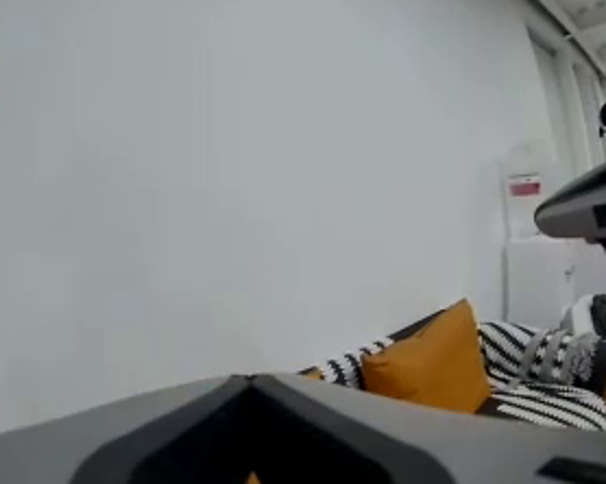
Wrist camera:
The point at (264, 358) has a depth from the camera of 0.86 meters.
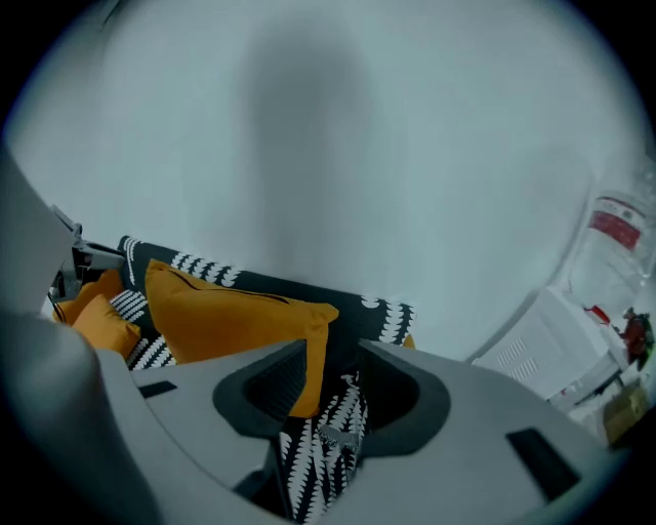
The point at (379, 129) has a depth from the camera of 0.20 meters.
